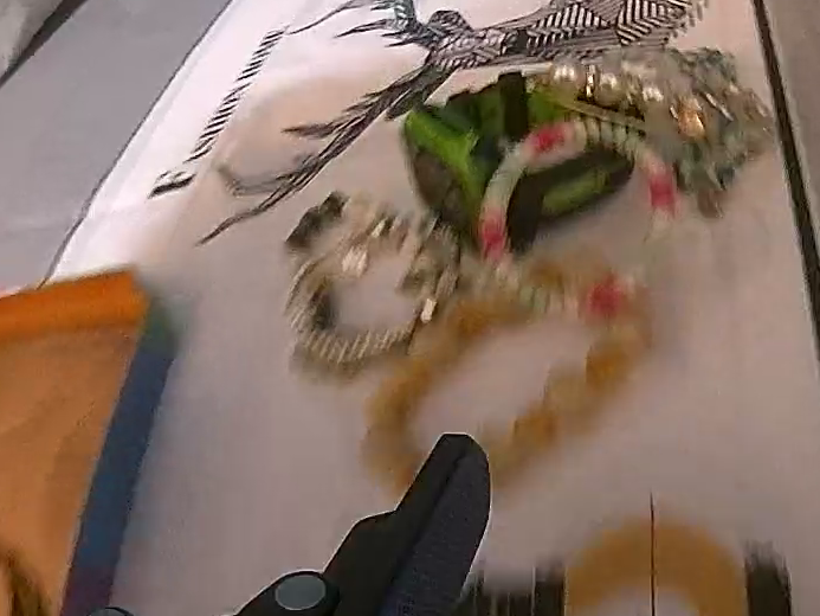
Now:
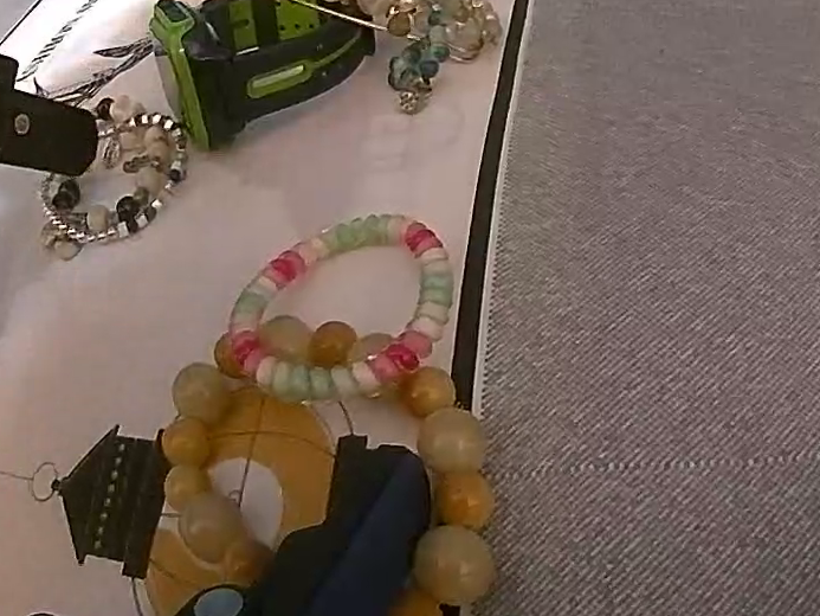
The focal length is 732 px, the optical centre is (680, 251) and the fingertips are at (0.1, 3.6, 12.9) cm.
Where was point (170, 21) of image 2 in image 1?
[443, 128]
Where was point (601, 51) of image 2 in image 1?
out of view
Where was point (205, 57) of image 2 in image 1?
[494, 176]
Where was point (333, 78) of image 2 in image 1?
[616, 182]
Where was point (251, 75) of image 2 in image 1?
[547, 188]
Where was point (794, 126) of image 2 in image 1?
out of view
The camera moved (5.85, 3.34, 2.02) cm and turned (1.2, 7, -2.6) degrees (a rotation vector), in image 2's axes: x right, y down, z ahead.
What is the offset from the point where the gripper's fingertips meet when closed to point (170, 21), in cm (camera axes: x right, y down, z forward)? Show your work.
Same point in image 1: (443, 128)
Lens distortion: too large to triangulate
Depth ≈ 16.1 cm
Right of the camera ≈ -14.3 cm
Down from the camera ≈ -6.4 cm
Offset = (right, down, depth) − fingertips = (-14.3, -6.4, 16.1) − (0.1, 3.6, 12.9) = (-14.4, -10.0, 3.2) cm
Between the fingers? no
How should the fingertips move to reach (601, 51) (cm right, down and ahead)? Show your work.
Same point in image 1: out of view, so can't triangulate
Depth ≈ 21.1 cm
Right of the camera = (x − centre x) × depth / focal length = (601 − 680) × 21.1 / 732 = -2.3 cm
Down from the camera = (y − centre y) × depth / focal length = (51 − 251) × 21.1 / 732 = -5.8 cm
Offset = (right, down, depth) − fingertips = (-2.3, -5.8, 21.1) − (0.1, 3.6, 12.9) = (-2.4, -9.4, 8.2) cm
Between the fingers? no
